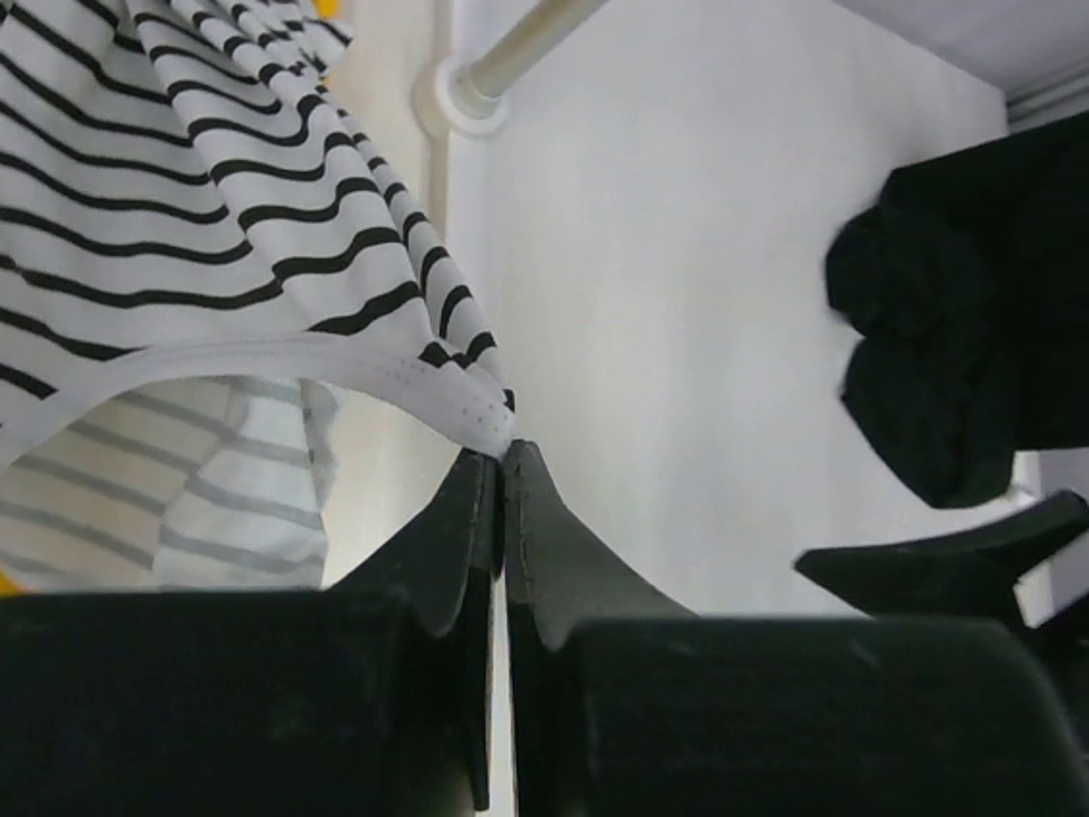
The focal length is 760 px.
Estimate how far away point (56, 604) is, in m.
0.033
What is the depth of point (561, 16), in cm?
39.1
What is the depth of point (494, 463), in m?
0.127
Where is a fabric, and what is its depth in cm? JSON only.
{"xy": [968, 278], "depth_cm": 66.8}
